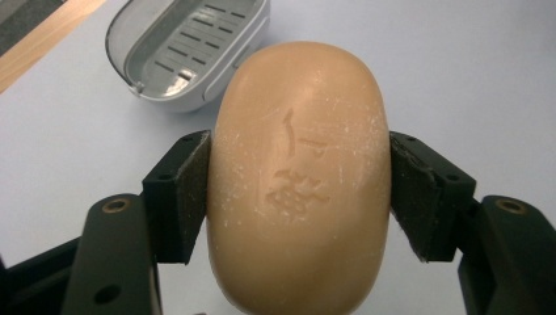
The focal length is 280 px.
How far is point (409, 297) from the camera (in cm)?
19.3
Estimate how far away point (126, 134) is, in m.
0.24
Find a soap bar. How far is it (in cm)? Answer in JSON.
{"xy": [298, 208], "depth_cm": 7.9}
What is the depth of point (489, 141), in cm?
21.6
